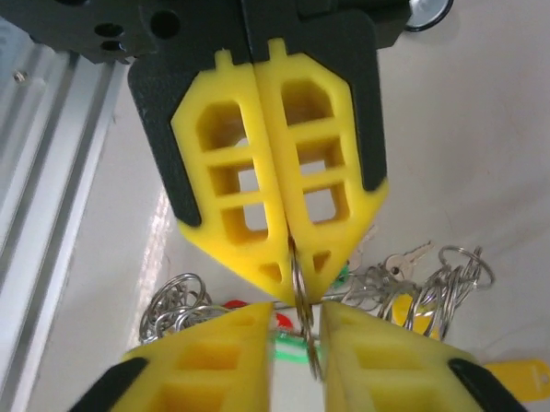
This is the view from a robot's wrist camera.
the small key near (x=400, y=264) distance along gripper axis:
12 centimeters
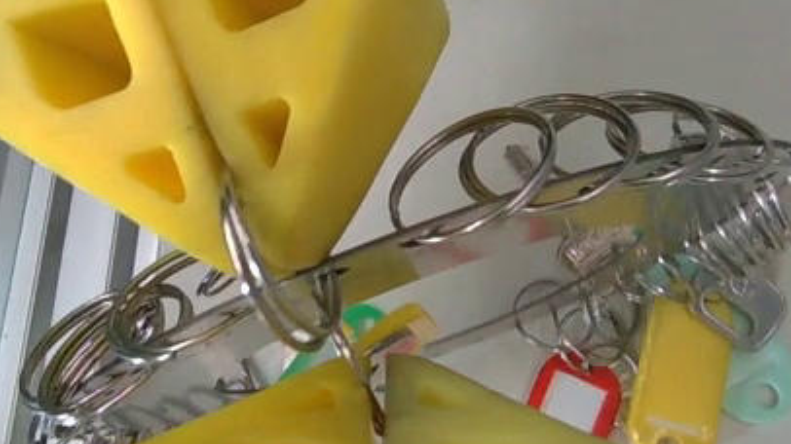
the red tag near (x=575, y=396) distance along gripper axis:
8 centimeters
